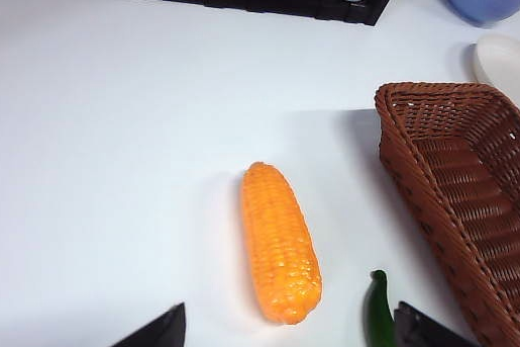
the basket at [518, 241] distance along gripper axis:
29.6 cm
end effector tip to the ridged orange-yellow corn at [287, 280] distance:
17.1 cm
